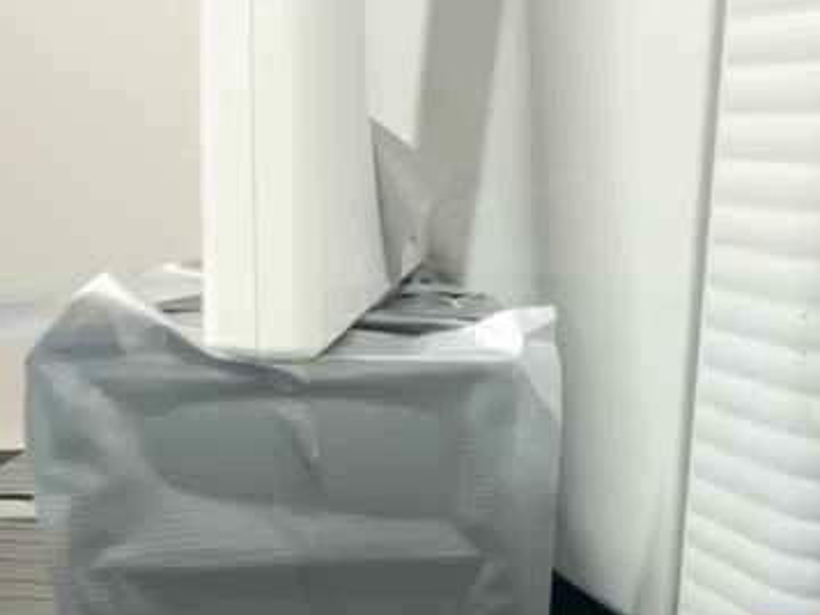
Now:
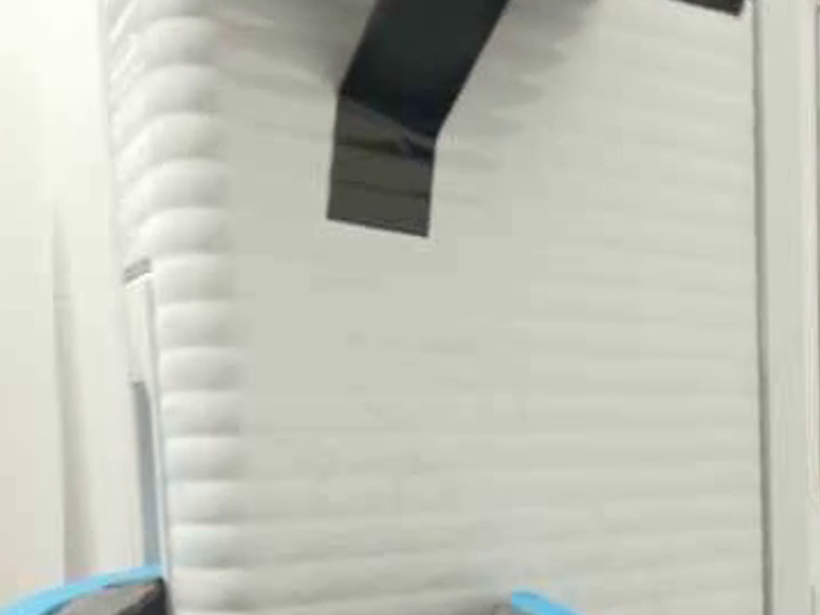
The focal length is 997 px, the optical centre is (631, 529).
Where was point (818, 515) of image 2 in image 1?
out of view
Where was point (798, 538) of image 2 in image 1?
out of view
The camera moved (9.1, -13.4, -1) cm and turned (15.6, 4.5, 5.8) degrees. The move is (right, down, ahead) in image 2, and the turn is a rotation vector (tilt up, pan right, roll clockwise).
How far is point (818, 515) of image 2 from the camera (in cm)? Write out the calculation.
Match in image 1: out of view, so can't triangulate
Depth by eye ≈ 21.0 cm
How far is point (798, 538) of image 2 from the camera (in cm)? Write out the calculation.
Match in image 1: out of view, so can't triangulate
Depth by eye ≈ 20.6 cm
